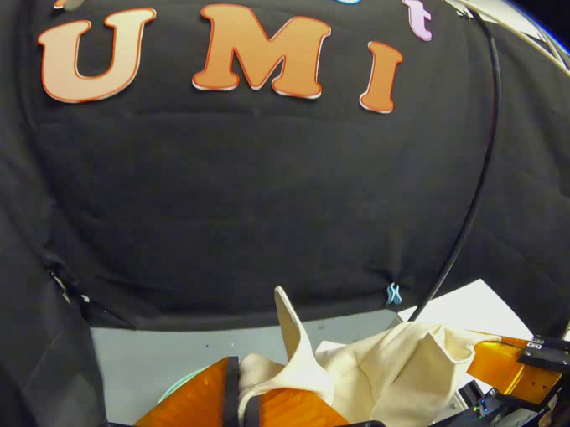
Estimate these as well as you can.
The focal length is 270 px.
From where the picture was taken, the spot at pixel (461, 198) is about nine hundred eighty-seven millimetres away.
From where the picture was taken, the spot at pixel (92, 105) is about five hundred four millimetres away.
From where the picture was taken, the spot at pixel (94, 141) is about five hundred fifty-seven millimetres away.
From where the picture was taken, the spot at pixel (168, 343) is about nine hundred seven millimetres away.
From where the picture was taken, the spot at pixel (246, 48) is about five hundred thirty-five millimetres away.
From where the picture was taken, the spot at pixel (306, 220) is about eight hundred fifty-eight millimetres away.
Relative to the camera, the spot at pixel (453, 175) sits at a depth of nine hundred four millimetres.
